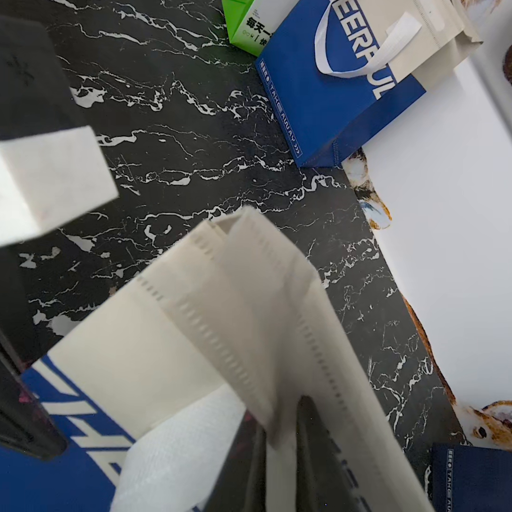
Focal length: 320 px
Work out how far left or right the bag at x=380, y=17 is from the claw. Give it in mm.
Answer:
right: 118
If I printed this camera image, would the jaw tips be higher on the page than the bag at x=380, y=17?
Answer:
Nope
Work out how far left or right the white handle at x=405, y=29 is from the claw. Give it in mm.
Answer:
right: 140
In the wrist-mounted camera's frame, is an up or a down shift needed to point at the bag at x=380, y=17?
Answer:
up
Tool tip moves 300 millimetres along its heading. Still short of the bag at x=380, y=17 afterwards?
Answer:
Yep
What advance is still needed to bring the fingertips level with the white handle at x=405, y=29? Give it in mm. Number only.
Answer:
373
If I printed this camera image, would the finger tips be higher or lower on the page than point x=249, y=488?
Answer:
Higher
